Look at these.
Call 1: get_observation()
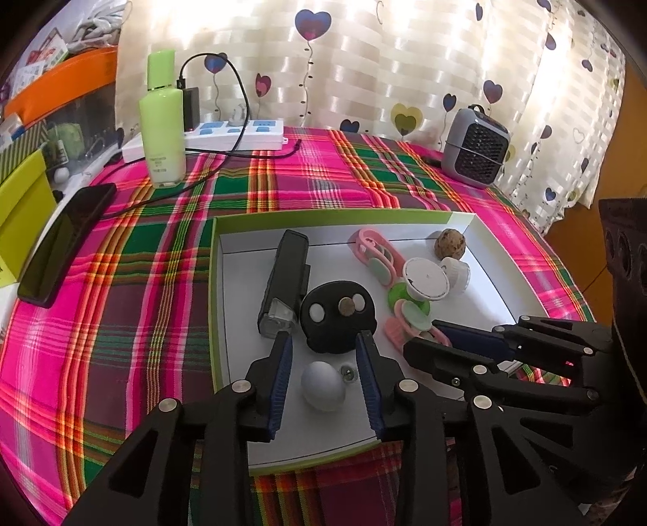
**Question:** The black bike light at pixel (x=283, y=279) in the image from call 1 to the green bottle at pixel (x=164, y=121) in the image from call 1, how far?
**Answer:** 204 mm

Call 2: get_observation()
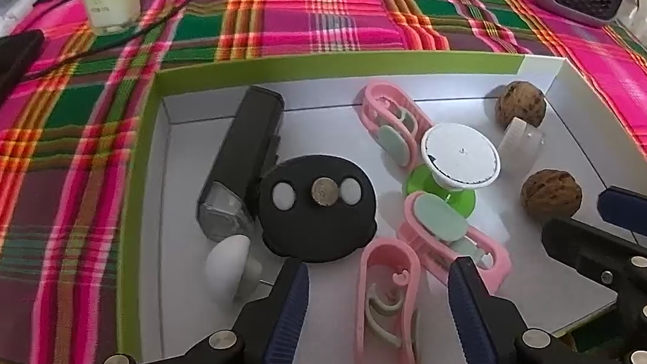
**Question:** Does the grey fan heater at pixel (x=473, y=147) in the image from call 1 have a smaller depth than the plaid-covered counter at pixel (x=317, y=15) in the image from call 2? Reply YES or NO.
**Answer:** NO

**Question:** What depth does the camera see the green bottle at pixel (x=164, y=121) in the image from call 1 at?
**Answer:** 170 mm

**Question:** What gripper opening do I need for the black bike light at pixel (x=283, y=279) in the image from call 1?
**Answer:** 23 mm

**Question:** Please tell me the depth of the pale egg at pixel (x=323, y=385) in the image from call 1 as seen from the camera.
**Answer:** 105 mm

